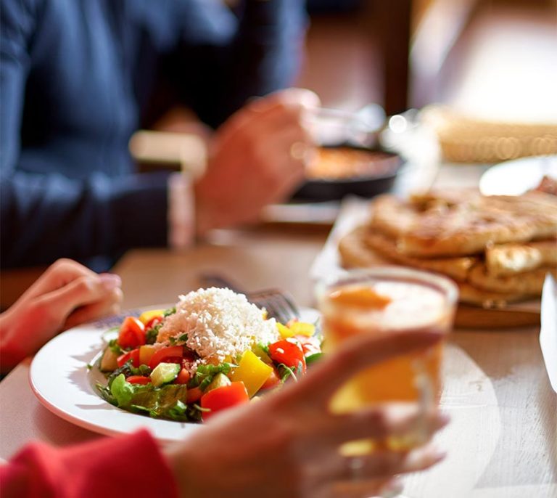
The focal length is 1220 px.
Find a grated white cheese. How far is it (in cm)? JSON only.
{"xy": [217, 324], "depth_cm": 94.2}
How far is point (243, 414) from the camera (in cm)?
75.2
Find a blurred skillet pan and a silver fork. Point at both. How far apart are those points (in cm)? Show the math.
Blurred skillet pan: at (352, 183), depth ≈ 166.3 cm
Silver fork: at (260, 298), depth ≈ 115.6 cm
Offset in the image plane ≈ 18.0 cm
Depth offset = 166.3 − 115.6 = 50.7 cm
Distance = √(offset in the image plane² + depth offset²) = √(18.0² + 50.7²) = 53.8 cm
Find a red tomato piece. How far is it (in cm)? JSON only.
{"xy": [223, 398], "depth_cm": 89.1}
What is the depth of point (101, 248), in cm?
148.2
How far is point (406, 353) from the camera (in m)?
0.725
